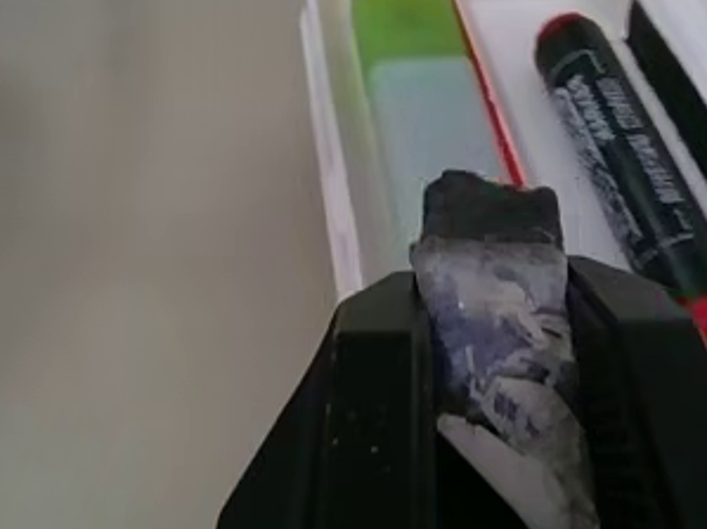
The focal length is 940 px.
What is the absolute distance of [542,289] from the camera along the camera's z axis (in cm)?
8.5

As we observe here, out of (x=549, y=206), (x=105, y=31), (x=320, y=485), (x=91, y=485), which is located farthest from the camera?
(x=105, y=31)

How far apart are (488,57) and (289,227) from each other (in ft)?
0.21

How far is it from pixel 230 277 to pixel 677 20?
11.9cm

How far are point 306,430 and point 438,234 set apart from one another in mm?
29

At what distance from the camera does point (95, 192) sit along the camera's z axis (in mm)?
226

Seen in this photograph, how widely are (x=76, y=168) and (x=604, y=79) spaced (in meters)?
0.13

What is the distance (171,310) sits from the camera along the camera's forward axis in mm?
200

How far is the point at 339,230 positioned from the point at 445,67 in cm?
4.6

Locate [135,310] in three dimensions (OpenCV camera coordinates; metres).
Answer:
(-0.045, 0.010, 0.201)

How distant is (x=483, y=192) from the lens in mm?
99

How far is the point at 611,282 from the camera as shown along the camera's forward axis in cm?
8.4

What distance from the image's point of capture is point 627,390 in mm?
68

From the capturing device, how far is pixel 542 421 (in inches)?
3.00

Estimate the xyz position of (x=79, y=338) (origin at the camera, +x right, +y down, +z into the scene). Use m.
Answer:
(-0.056, 0.015, 0.197)

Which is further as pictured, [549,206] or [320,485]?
[549,206]

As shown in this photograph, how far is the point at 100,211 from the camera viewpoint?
0.22 meters

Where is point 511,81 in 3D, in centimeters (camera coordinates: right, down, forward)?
(3.9, -4.4, 22.3)

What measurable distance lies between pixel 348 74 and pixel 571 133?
0.177 ft

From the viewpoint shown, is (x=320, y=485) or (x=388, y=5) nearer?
(x=320, y=485)

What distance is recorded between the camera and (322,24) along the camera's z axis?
227mm

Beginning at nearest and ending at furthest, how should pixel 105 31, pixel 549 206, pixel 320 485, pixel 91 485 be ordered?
pixel 320 485, pixel 549 206, pixel 91 485, pixel 105 31

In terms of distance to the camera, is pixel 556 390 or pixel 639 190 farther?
pixel 639 190
